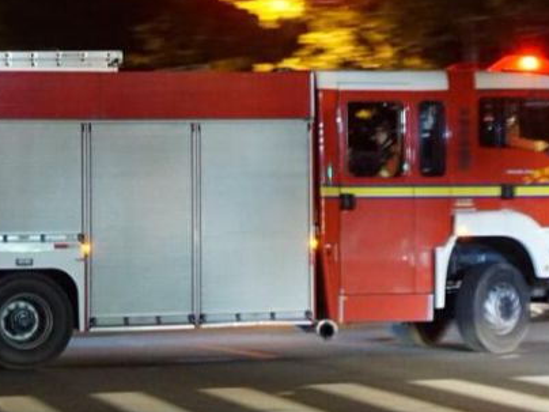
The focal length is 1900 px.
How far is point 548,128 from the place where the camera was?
70.5 feet

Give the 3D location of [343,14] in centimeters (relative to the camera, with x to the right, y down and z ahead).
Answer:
(111, -309, 3050)

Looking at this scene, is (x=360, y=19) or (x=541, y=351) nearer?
(x=541, y=351)

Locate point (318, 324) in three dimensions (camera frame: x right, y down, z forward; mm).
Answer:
(479, 1276, 20624)

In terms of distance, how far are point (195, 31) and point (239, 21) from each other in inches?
62.5

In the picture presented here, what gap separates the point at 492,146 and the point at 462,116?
0.48 meters

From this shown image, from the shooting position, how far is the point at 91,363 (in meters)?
20.7

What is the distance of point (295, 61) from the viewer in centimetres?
3272

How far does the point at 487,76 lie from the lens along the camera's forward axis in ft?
70.4

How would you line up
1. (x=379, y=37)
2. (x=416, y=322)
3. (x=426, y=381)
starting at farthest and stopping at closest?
1. (x=379, y=37)
2. (x=416, y=322)
3. (x=426, y=381)

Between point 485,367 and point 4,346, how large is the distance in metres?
4.95

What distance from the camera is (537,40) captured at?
109 ft

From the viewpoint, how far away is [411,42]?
32.1m

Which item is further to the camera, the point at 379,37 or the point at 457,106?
the point at 379,37

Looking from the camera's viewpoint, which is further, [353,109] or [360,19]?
[360,19]

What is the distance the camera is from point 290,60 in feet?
111

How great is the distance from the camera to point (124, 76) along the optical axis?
20.1m

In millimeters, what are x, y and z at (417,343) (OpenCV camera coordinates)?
(1702, 1625, 22619)

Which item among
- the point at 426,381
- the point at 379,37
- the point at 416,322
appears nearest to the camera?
the point at 426,381

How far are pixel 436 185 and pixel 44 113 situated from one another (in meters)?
4.38

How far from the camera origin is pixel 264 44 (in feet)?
120

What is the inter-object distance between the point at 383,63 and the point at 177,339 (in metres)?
8.68

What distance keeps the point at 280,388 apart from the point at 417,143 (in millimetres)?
4022
